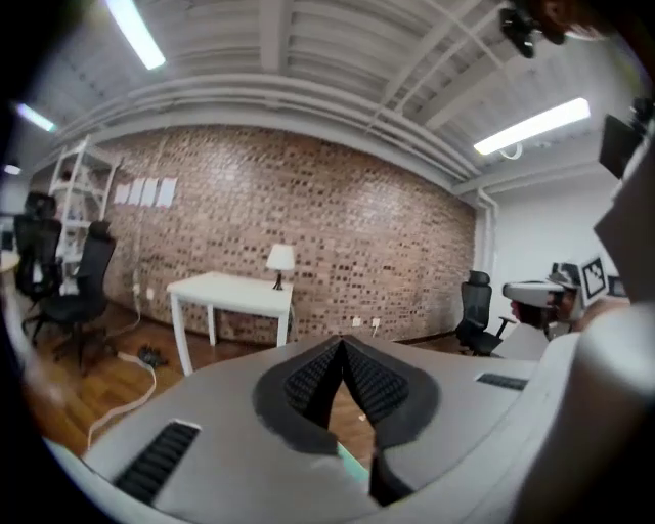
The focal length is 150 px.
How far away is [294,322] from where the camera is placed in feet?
4.74

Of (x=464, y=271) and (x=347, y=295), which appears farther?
(x=464, y=271)

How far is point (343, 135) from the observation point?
1.44 meters

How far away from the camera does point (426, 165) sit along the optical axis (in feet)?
5.81

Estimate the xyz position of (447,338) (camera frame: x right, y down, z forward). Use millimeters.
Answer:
(1845, 1305, 2036)

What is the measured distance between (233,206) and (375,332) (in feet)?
6.55

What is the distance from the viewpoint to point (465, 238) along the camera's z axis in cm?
205.6

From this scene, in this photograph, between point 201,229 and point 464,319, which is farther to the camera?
point 464,319

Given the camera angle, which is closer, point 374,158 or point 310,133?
point 310,133

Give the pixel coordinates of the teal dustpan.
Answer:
(354, 467)

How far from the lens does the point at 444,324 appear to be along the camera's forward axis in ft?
6.69

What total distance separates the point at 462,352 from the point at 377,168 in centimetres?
267.3

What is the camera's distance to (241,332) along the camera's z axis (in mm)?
1302

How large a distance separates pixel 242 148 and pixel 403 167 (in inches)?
72.47

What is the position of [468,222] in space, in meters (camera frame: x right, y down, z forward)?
(2.221, -0.609, 2.072)

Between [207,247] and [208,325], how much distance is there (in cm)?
78.3

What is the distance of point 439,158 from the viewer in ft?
4.80

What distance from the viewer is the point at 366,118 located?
45.60 inches
